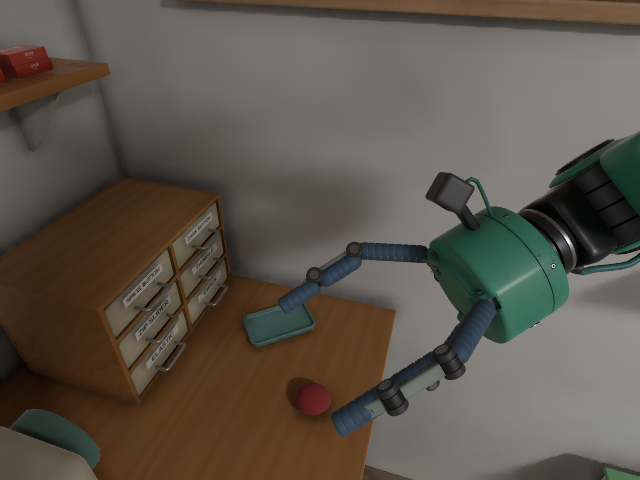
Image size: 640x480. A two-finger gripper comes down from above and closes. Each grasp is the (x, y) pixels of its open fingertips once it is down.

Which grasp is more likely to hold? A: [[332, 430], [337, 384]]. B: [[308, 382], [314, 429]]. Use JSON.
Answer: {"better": "B", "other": "slips"}

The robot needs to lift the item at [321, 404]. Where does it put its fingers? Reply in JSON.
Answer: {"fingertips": [[289, 404], [336, 404]]}

